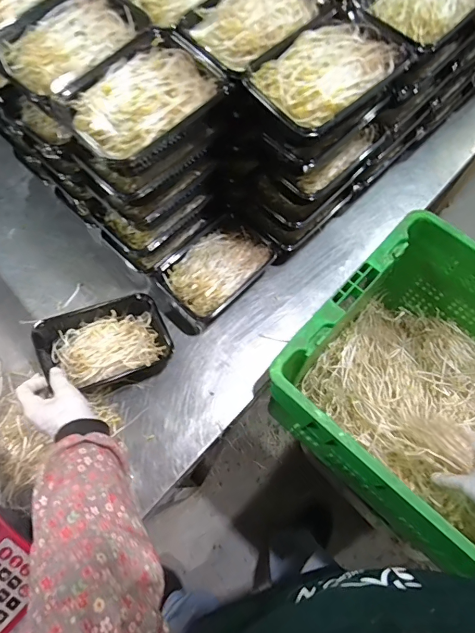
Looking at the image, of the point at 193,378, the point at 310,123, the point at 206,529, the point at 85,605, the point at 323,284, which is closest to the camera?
the point at 85,605

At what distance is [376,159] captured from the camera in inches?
27.54

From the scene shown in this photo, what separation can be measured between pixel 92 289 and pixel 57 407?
0.267 m

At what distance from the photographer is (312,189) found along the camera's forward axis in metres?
0.599

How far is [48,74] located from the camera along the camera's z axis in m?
0.485

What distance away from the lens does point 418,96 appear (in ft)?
2.065

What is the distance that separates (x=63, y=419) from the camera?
0.506m

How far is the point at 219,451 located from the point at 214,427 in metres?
0.809

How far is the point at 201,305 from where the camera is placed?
26.20 inches

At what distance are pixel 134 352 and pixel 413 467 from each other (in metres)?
0.488

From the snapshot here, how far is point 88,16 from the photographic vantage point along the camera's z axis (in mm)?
515

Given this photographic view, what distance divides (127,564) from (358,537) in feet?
3.620

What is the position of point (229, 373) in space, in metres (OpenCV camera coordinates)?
(-0.012, 0.092, 0.669)

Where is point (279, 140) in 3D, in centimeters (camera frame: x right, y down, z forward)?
(5.5, -22.8, 54.0)

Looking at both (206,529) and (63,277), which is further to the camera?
(206,529)

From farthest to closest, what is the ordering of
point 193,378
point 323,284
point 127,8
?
point 323,284
point 193,378
point 127,8

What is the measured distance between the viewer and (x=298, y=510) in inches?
51.32

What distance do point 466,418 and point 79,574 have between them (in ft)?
2.239

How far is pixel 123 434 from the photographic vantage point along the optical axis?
62.8 centimetres

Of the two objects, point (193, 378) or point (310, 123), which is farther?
point (193, 378)

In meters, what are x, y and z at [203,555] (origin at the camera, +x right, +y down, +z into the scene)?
(-0.103, 0.733, 1.277)

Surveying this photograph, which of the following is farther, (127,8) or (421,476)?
(421,476)

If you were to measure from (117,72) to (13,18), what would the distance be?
0.592ft
